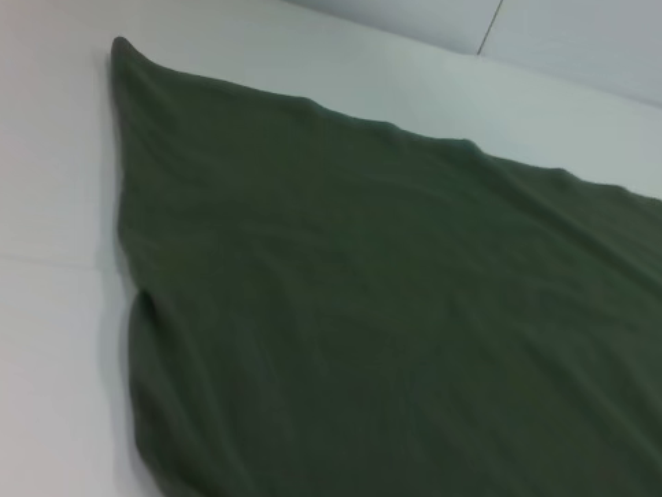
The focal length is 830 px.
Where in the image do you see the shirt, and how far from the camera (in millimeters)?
(443, 355), 368 millimeters

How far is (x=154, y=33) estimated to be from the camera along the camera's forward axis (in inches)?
24.81

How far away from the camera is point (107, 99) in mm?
493

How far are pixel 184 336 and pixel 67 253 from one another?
2.62 inches

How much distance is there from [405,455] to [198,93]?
1.059 ft

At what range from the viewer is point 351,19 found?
91.4cm

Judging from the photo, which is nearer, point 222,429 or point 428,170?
point 222,429

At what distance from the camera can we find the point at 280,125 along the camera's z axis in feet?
1.796

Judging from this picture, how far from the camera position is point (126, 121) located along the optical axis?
467 millimetres

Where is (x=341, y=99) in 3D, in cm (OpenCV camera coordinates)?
(0.8, -11.6, 65.2)

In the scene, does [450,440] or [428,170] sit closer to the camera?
[450,440]

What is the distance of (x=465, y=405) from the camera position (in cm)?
33.8

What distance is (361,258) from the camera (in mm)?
424

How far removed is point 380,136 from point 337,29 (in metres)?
0.293

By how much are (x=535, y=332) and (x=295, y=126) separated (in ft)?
0.730

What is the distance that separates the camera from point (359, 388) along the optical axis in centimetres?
32.4

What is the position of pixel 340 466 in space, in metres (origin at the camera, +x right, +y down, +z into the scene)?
(0.003, 0.074, 0.279)

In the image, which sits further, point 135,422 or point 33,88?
point 33,88
